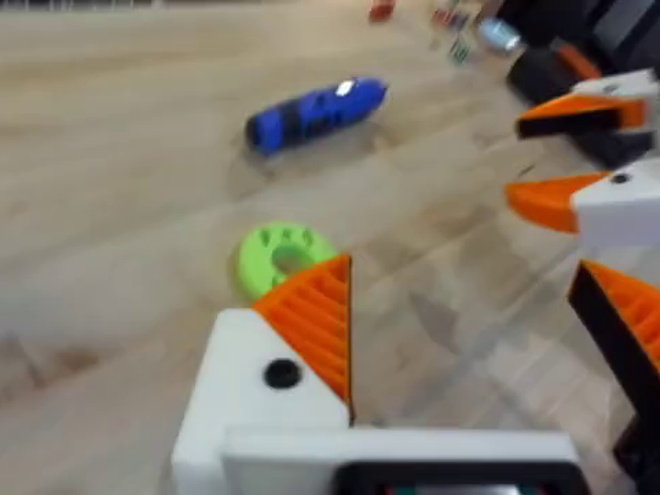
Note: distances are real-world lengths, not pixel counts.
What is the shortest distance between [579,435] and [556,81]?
21.61 inches

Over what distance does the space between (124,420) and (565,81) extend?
2.499ft

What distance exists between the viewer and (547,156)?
0.73 m

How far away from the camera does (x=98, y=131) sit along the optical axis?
1.536 ft

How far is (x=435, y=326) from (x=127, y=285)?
0.868 feet

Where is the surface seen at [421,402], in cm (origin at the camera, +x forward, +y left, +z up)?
(40.6, -7.5, -12.6)

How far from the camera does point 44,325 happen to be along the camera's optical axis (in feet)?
1.13

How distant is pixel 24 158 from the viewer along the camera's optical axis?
1.386 feet

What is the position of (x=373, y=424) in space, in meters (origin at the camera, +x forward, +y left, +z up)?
(0.380, -0.033, -0.135)

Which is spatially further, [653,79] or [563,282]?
[563,282]

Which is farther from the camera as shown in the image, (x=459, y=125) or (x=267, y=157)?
(x=459, y=125)

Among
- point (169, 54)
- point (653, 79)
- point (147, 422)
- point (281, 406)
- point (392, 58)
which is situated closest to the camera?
point (281, 406)

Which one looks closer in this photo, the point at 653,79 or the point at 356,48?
the point at 653,79

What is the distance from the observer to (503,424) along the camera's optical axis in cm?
42.0

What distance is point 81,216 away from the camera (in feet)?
1.33

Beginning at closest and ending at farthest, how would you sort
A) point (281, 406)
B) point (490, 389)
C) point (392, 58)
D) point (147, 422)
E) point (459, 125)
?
point (281, 406), point (147, 422), point (490, 389), point (459, 125), point (392, 58)

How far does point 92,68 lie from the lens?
521 millimetres

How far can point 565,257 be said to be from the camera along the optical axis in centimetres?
59.0

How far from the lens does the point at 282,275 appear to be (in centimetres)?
41.1

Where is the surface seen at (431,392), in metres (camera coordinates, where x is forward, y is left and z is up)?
(0.414, -0.084, -0.121)

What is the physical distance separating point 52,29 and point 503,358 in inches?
22.37

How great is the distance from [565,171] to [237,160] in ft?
1.59

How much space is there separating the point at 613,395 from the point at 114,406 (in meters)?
0.45
